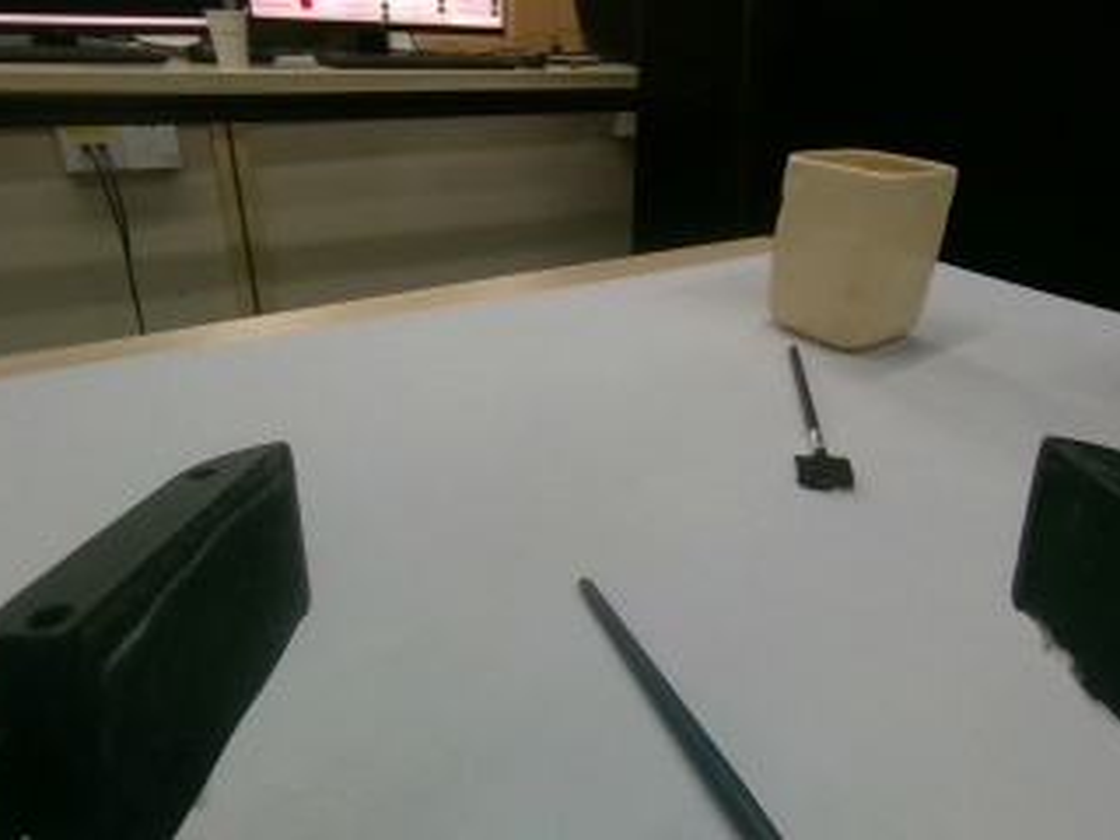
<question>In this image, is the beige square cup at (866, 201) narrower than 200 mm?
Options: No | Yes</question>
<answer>Yes</answer>
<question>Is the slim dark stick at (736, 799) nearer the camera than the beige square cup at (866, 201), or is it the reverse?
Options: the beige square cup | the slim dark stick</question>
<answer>the slim dark stick</answer>
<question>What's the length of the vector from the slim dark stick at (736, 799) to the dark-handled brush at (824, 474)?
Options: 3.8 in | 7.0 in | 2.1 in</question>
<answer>7.0 in</answer>
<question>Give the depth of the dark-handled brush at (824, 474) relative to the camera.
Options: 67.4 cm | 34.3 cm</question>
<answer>34.3 cm</answer>
